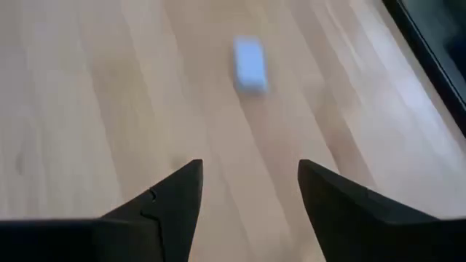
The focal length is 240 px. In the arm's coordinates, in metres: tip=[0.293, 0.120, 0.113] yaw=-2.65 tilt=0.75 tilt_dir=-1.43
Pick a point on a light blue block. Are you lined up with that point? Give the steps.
Light blue block: at (251, 73)
Spot straight below the gripper: (202, 192)
Error right in the image ≈ 0.052 m
Error up in the image ≈ 0.138 m
Image right, in the arm's axes = (cos(yaw), sin(yaw)) = (cos(-2.65), sin(-2.65)) = (-0.882, -0.472)
Image up, in the arm's axes = (-sin(yaw), cos(yaw)) = (0.472, -0.882)
Move = error right × image right + error up × image up = 0.052 × (-0.882, -0.472) + 0.138 × (0.472, -0.882) = (0.019, -0.146) m
Target = tip + move = (0.293, 0.120) + (0.019, -0.146) = (0.312, -0.026) m
Distance to move = √(0.019² + (-0.146)²) = 0.147 m
Lined up (within 0.02 m)? 0.147 ≥ 0.02, so no
